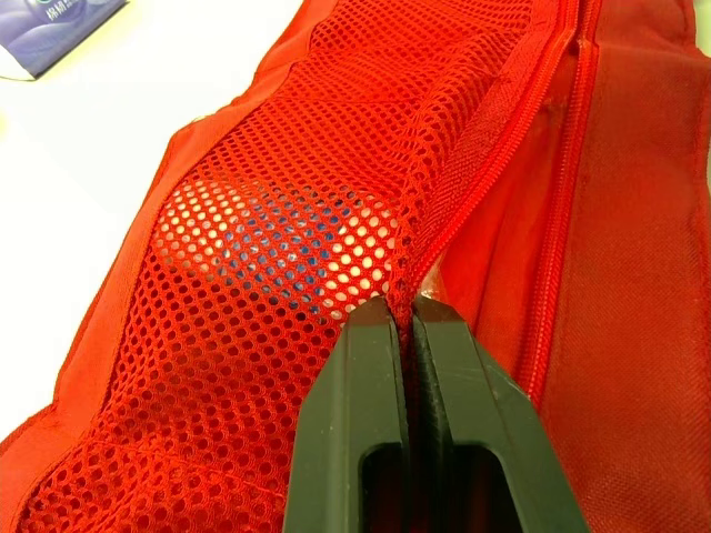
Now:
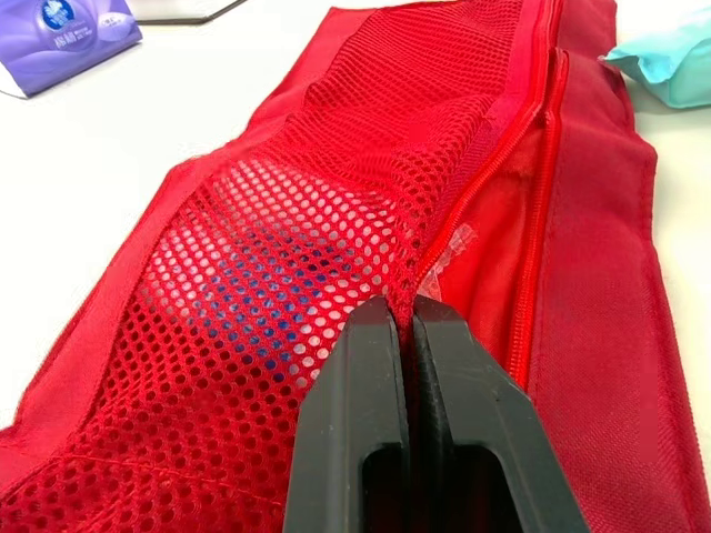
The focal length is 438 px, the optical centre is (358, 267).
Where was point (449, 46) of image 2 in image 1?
out of view
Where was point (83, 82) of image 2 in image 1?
[85, 52]
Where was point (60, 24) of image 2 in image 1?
out of view
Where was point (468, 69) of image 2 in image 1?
out of view
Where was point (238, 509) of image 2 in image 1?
moved
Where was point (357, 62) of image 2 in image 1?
out of view
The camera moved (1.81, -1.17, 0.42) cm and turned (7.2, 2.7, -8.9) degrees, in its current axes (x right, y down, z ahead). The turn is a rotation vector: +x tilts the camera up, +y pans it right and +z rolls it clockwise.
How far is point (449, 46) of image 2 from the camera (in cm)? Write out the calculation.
Same point in image 1: out of view, so can't triangulate
Estimated depth ≈ 19.6 cm
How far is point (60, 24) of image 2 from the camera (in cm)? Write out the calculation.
Same point in image 1: out of view, so can't triangulate
Estimated depth ≈ 40.4 cm
